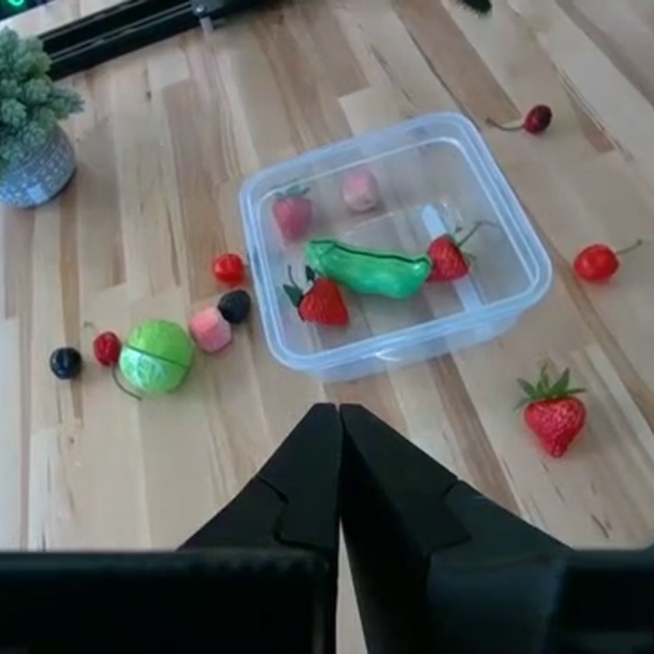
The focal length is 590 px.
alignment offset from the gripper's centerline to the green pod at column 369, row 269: Right: 4.1 cm, down: 4.3 cm.
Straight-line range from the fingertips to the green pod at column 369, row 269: 31.0 cm.
